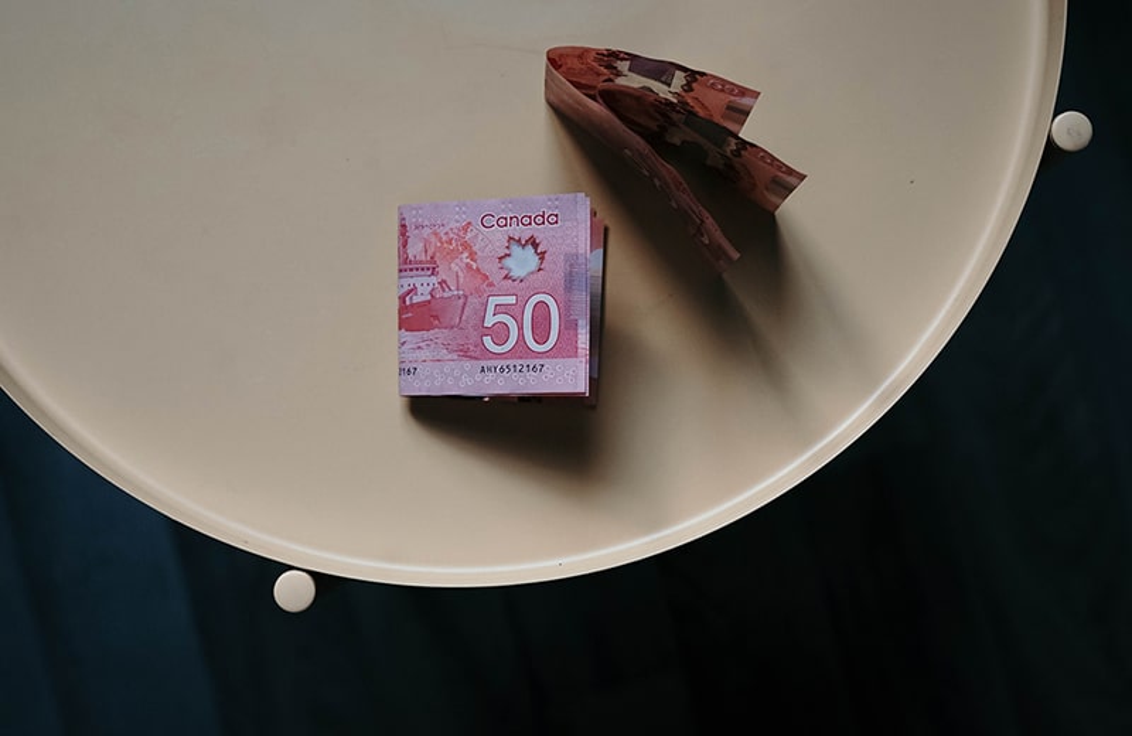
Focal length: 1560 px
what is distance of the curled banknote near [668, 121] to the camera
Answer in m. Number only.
0.527
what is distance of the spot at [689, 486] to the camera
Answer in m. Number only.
0.530
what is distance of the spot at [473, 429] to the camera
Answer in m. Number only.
0.538
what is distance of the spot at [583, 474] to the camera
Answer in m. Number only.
0.533
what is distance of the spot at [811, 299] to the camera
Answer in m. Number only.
0.539
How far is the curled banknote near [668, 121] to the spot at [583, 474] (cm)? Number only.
12.3
